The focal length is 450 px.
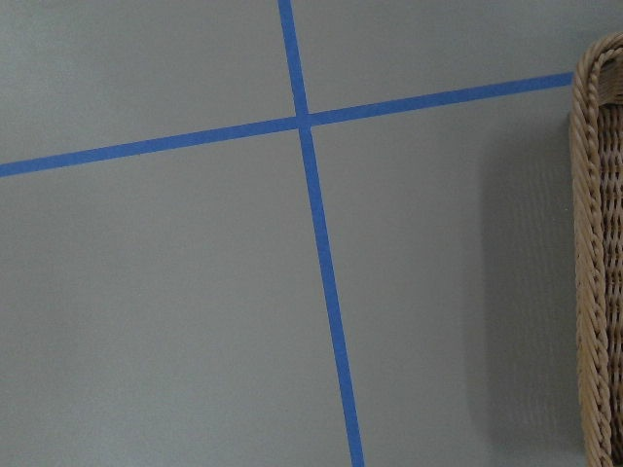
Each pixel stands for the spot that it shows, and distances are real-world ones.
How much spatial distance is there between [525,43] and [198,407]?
389 mm

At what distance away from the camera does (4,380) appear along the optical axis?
1.197 feet

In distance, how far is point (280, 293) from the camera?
36.1 cm

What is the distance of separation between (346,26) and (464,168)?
146mm

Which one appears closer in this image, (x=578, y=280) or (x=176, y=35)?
(x=578, y=280)

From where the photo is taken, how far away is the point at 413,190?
1.173ft

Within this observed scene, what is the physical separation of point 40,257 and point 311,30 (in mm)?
282

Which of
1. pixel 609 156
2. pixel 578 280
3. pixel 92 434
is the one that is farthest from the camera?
pixel 92 434

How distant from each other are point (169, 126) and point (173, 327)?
16.0cm

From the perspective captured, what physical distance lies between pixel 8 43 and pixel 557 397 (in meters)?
0.522

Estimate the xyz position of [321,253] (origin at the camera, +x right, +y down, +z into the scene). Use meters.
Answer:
(0.008, 0.014, 0.360)

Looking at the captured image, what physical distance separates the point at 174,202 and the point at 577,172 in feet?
0.949

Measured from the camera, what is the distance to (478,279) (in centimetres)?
35.8

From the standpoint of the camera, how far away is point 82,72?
1.175 ft

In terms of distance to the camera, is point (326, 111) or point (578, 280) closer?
point (578, 280)

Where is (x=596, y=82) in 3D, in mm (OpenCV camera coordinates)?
(182, -98, 287)

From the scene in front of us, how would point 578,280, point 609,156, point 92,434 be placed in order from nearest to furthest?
point 578,280 < point 609,156 < point 92,434

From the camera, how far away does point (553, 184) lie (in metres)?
0.356

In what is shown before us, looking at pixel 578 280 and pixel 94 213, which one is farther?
pixel 94 213

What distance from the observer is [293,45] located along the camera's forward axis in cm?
35.6

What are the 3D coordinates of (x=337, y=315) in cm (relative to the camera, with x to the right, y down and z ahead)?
(2.1, 6.4, 36.1)

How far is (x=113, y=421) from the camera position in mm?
364

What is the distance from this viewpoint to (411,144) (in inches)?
14.04
